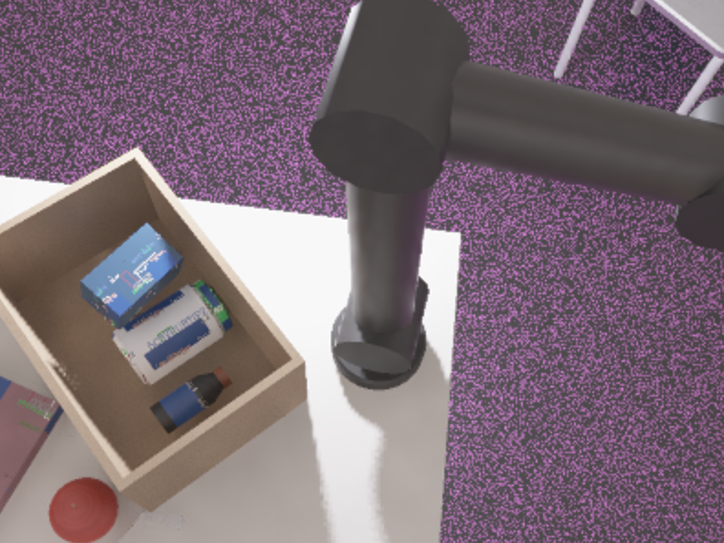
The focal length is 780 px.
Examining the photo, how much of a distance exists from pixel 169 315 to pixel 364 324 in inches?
10.76

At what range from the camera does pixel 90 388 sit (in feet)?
3.628

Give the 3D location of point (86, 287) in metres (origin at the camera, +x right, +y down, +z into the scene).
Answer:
(-0.346, 0.022, 1.001)

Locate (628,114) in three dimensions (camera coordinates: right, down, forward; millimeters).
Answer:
(229, -135, 673)

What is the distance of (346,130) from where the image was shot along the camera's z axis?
23.38 inches

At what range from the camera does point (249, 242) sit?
47.99 inches

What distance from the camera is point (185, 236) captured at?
3.639 feet

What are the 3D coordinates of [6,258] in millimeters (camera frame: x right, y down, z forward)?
(-471, -16, 1063)

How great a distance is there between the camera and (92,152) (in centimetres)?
221.0

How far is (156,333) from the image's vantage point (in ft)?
3.452

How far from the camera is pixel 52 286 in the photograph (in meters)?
1.169

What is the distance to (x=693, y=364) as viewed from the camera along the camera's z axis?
2.021 meters

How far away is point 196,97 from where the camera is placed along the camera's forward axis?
7.558ft
